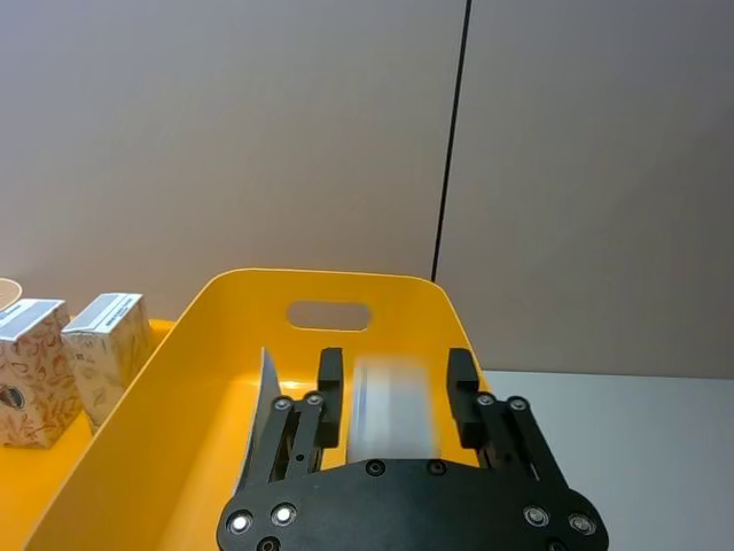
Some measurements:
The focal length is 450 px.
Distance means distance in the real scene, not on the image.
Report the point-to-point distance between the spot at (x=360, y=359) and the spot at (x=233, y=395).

Approximately 12.3 cm.

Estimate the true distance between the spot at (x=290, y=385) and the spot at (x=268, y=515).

Approximately 33.2 cm.

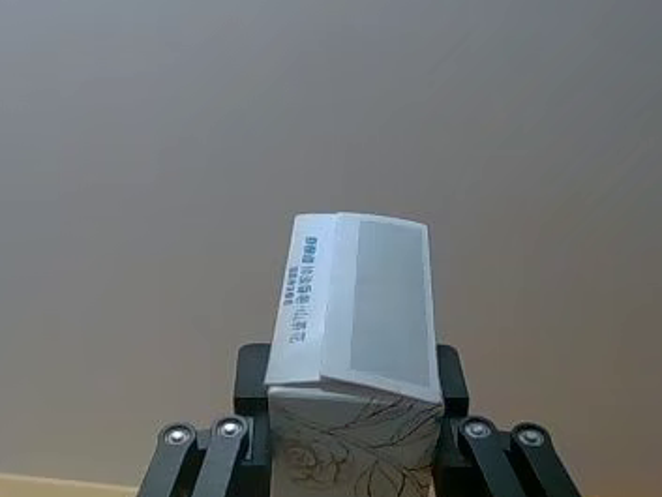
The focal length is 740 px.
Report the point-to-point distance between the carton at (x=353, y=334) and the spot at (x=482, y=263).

Approximately 28.7 cm.

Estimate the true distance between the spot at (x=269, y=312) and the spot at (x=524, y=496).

Approximately 33.9 cm.

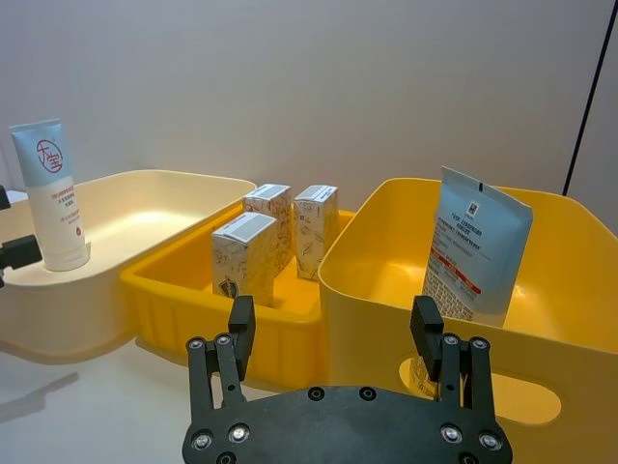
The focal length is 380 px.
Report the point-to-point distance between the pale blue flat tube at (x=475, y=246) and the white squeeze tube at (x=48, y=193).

Approximately 44.4 cm.

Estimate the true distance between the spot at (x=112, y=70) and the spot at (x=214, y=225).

Approximately 36.6 cm.

